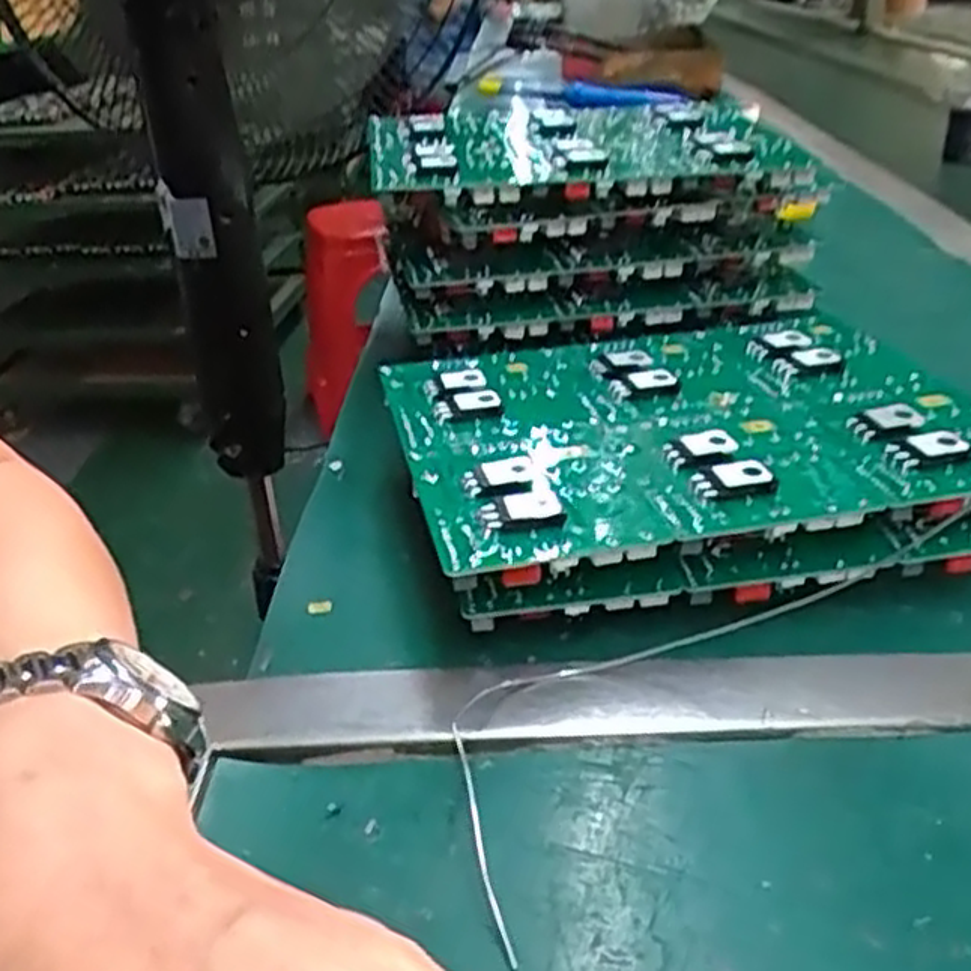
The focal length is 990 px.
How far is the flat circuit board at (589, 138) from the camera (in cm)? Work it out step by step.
Edges: (367, 146), (791, 143)
Physical size ≈ 22.8 cm
Apparent size = sqrt((791 - 367)^2 + (146 - 143)^2) = 424 px
Distance = focal length * physical size / apparent size = 990 * 22.8 / 424 = 53.2 cm
